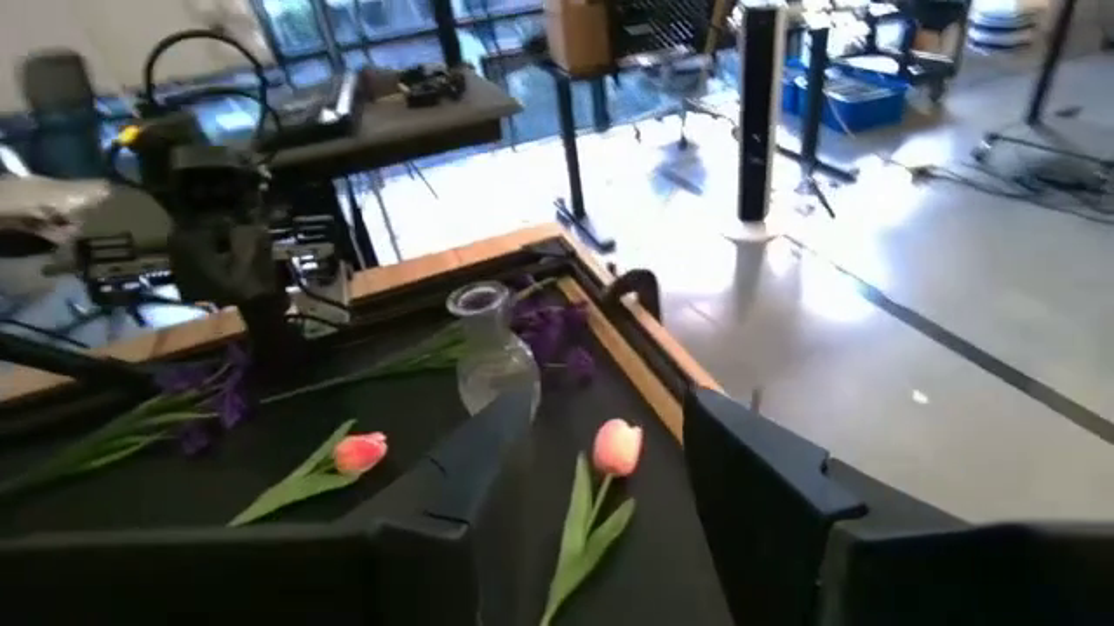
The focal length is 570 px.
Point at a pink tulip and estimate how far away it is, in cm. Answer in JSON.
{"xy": [361, 449], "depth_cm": 49.1}
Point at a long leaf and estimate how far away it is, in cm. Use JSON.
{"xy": [578, 567], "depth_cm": 39.9}
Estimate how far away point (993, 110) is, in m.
3.610
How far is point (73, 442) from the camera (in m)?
0.582
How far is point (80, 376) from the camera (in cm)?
59.3
